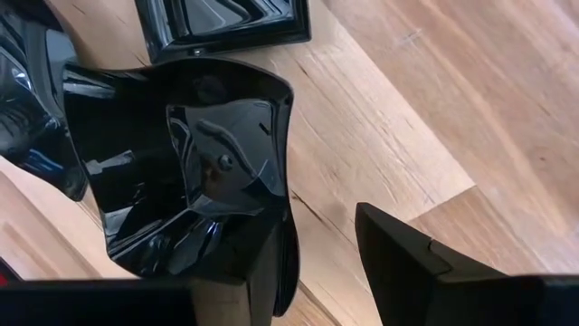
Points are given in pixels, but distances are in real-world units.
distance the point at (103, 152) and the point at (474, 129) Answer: About 14.1 cm.
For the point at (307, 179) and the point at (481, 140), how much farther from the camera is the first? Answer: My estimate is 2.7 cm.
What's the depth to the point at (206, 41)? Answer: 10.6 cm.
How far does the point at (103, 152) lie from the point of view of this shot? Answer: I'd estimate 12.1 cm.
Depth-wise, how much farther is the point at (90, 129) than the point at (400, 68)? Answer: Looks like 2.1 cm.
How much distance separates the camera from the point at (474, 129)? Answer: About 9.6 cm.
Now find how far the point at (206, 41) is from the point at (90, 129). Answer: Roughly 6.1 cm in a straight line.
